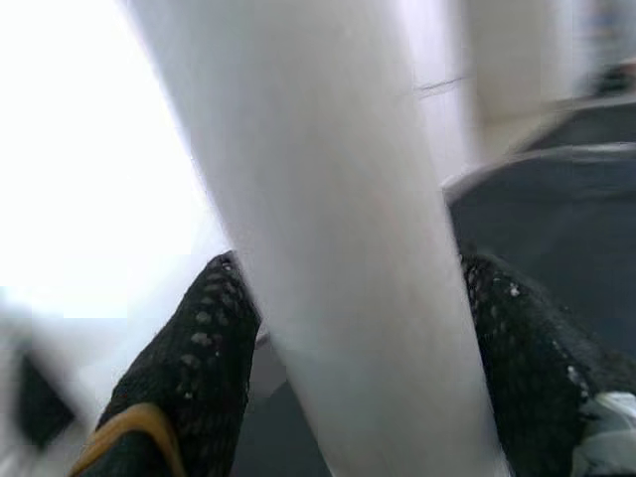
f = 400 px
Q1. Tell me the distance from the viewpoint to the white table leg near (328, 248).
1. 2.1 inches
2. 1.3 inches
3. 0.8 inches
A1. 1

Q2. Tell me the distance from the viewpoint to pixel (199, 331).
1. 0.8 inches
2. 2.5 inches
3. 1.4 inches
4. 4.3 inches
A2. 2

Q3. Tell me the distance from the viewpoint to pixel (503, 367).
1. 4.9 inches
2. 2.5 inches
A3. 2

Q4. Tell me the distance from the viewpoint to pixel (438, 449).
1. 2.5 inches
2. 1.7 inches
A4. 1

